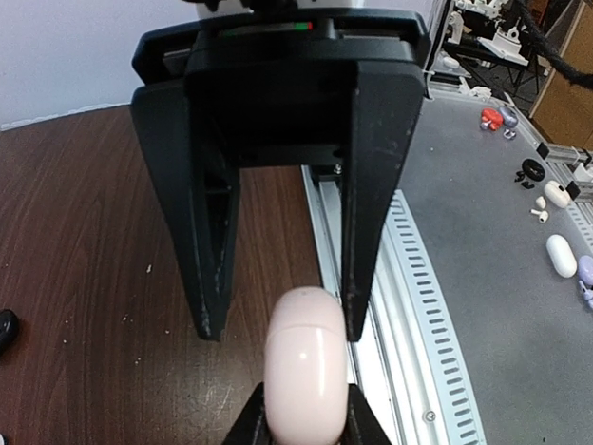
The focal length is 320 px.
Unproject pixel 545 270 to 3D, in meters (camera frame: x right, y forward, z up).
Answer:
(0.338, 0.342, -0.063)

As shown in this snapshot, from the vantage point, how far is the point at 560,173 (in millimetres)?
491

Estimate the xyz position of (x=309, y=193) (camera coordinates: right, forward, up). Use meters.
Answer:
(0.016, 0.401, 0.036)

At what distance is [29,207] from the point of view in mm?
362

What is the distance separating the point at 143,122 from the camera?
85 mm

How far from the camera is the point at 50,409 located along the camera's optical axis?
0.689 feet

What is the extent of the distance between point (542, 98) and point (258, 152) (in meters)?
3.114

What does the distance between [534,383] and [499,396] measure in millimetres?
54

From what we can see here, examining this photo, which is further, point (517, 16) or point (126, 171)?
point (517, 16)

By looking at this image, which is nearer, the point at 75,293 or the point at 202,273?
the point at 202,273

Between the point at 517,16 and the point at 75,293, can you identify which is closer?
the point at 75,293

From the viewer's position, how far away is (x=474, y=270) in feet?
1.113

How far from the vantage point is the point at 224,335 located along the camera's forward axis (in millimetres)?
282

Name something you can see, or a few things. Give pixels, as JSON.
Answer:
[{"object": "black earbud", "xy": [2, 331]}]

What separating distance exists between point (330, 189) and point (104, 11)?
0.527 metres

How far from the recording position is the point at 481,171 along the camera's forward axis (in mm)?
457

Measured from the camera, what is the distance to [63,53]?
465 millimetres

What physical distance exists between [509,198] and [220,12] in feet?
1.613
